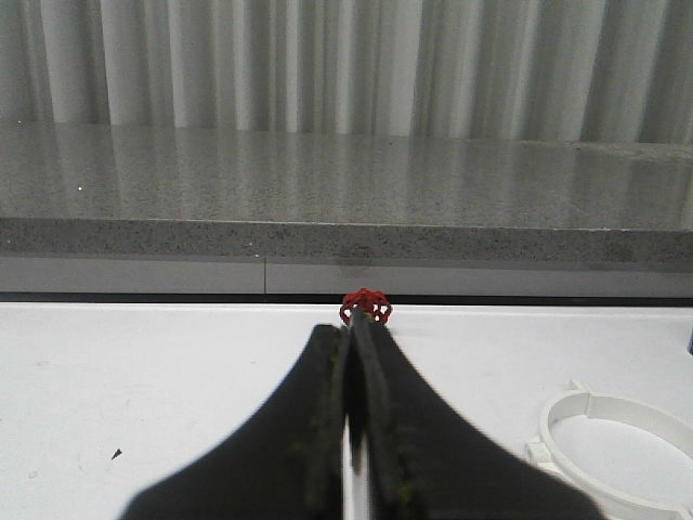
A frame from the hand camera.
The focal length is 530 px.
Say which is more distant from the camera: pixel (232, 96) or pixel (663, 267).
Pixel (232, 96).

